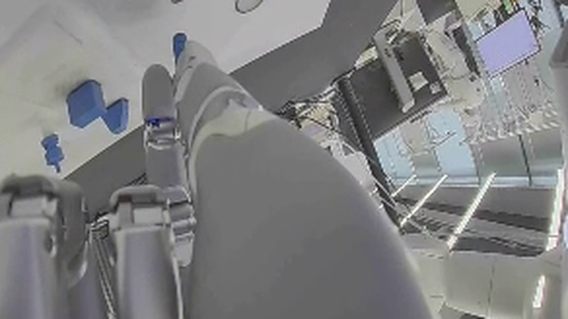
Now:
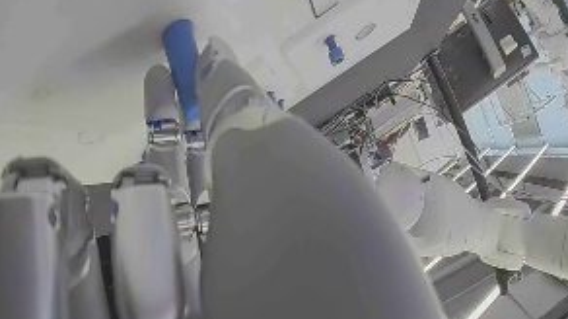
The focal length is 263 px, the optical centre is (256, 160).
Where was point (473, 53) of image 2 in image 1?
[383, 87]
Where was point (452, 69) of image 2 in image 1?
[362, 99]
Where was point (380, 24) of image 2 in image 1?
out of view
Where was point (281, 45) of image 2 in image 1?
out of view
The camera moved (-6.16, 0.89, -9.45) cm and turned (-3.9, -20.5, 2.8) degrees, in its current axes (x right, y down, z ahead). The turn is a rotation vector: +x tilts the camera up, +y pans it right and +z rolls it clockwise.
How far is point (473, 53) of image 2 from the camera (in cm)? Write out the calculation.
In image 1: (383, 87)
Lens distortion: too large to triangulate
Depth ≈ 98.0 cm
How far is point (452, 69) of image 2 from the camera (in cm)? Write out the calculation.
In image 1: (362, 99)
Lens distortion: too large to triangulate
Depth ≈ 105.4 cm
